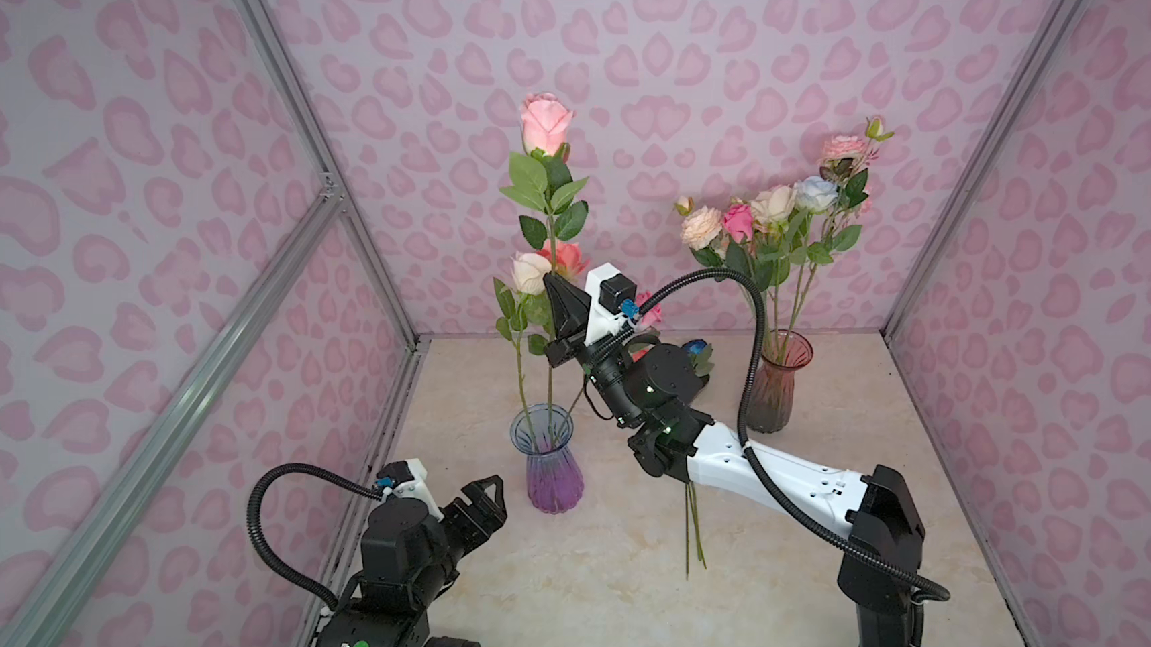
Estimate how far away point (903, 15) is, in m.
0.776
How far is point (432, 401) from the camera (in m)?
1.109
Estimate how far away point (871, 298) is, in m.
1.193
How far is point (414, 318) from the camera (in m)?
1.229
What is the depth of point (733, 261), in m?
0.836
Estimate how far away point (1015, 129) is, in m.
0.859
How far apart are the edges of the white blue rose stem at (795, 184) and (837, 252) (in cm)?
13.4
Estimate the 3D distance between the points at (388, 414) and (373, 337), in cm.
17.5
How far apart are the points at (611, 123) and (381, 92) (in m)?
0.391
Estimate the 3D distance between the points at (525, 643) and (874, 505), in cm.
57.9
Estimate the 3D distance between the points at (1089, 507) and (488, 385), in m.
1.098
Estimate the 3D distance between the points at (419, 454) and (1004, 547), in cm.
113.5
